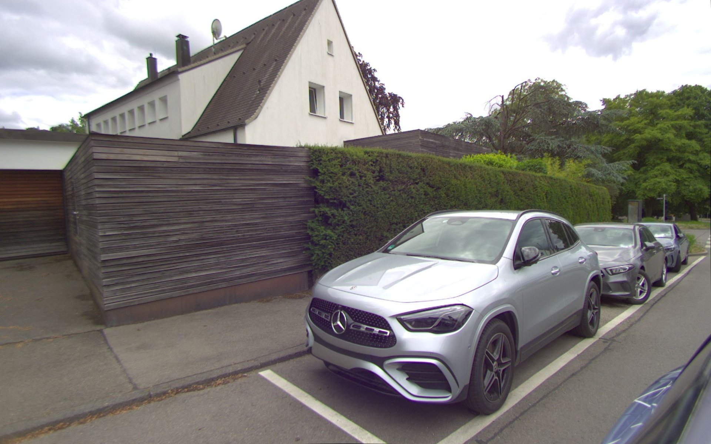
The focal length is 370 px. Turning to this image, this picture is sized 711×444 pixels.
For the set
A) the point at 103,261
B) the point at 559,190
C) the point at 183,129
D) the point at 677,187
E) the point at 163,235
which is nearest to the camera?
the point at 103,261

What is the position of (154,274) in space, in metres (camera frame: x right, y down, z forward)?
(-2.58, 0.72, 4.83)

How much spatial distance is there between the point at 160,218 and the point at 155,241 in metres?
0.29

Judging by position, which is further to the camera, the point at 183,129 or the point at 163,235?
the point at 183,129

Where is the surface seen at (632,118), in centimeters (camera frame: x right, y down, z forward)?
(3340, -1128, 4359)

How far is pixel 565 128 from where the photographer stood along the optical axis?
2465 cm

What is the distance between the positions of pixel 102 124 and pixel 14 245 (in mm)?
15758

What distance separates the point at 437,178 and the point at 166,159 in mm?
5313

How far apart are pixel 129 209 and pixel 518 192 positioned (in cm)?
968

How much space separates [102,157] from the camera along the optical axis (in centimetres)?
439

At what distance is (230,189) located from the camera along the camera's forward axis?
5492 millimetres

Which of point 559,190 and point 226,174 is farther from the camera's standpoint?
point 559,190

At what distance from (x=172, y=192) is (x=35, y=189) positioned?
19.3 feet

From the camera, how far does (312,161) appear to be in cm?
637

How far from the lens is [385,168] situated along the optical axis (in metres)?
7.05

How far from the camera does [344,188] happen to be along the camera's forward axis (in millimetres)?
6337

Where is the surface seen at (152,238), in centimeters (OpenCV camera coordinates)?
(-259, 26, 479)

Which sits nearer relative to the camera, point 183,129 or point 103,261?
point 103,261

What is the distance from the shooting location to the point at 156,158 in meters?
4.75

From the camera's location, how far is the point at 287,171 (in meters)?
6.13

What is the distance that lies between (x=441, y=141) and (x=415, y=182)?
961cm

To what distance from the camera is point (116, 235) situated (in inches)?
178

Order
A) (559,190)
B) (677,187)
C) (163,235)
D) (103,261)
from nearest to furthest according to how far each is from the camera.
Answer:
1. (103,261)
2. (163,235)
3. (559,190)
4. (677,187)
